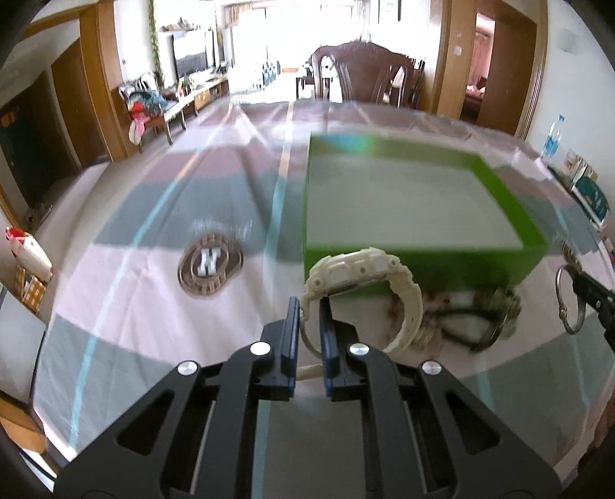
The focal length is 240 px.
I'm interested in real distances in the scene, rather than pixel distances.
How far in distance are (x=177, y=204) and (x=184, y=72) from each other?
4.358m

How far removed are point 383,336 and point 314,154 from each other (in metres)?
0.250

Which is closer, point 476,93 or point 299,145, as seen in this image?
point 299,145

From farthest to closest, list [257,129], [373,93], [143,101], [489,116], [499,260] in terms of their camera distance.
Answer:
[489,116]
[143,101]
[373,93]
[257,129]
[499,260]

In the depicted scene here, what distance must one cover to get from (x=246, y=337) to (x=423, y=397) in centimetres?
16.6

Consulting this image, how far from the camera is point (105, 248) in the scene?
258mm

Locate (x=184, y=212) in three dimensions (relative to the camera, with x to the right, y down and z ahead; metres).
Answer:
(-0.176, -0.045, 0.303)

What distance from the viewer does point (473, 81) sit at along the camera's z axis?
12.138 feet

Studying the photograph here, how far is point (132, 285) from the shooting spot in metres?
0.221

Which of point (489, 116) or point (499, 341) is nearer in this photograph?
point (499, 341)

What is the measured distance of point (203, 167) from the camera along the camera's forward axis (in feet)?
1.261

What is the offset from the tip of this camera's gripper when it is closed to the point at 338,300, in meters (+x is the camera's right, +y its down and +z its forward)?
(0.029, 0.018, 0.085)

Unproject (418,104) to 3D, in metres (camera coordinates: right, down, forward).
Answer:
(1.210, -1.522, 2.065)

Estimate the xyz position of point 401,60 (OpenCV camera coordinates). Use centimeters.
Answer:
(40.4, -78.9, 72.6)

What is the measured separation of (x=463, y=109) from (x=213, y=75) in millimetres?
4745

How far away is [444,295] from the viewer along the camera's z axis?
21.2 cm

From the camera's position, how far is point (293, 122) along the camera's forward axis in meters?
0.522

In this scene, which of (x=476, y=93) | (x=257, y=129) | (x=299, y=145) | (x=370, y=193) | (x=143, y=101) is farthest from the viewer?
(x=476, y=93)

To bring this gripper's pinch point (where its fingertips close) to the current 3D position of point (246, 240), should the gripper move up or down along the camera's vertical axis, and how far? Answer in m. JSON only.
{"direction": "up", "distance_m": 0.038}

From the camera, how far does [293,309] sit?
0.347ft

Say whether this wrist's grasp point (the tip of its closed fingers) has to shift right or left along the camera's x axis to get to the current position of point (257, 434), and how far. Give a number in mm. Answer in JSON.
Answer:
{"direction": "left", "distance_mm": 38}

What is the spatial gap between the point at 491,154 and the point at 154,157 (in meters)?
2.869

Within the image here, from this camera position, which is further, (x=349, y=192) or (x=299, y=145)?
(x=299, y=145)

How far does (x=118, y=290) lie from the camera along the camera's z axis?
0.704 feet

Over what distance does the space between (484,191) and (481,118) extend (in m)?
3.430

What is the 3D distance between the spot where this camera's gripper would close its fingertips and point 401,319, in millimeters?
116

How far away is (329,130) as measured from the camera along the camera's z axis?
485mm
